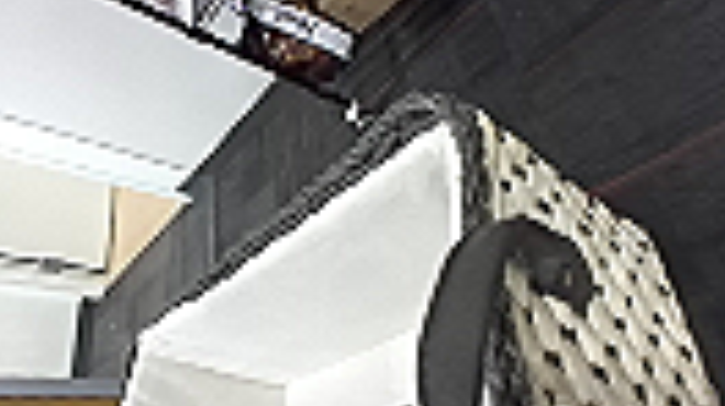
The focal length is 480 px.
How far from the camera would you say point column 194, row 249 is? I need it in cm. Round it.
It's roughly 219 cm from the lens.
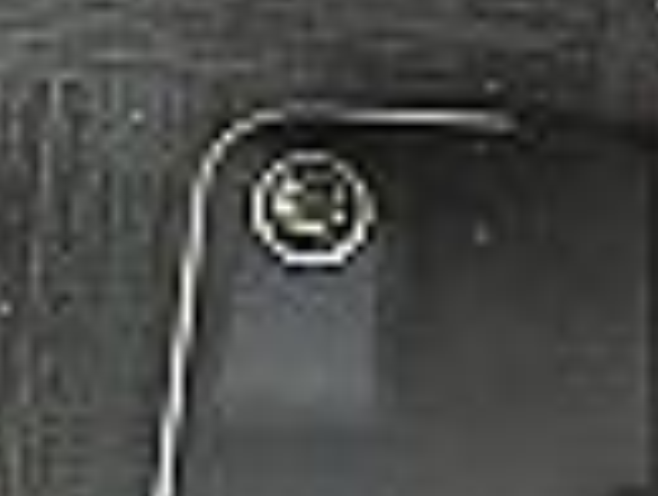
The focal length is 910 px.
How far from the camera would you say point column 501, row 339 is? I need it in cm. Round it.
It's roughly 43 cm from the lens.
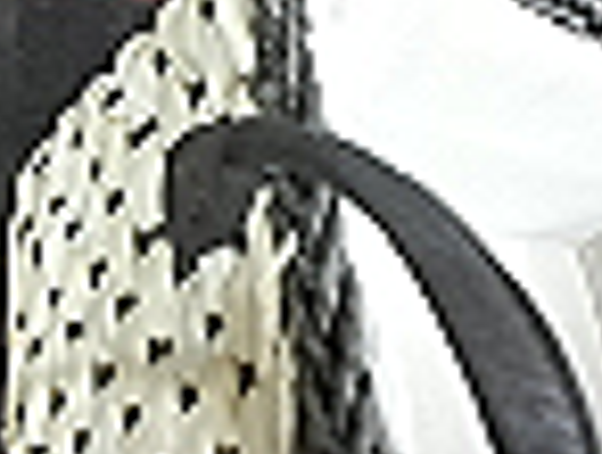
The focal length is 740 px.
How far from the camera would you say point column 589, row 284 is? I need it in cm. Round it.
It's roughly 45 cm from the lens.
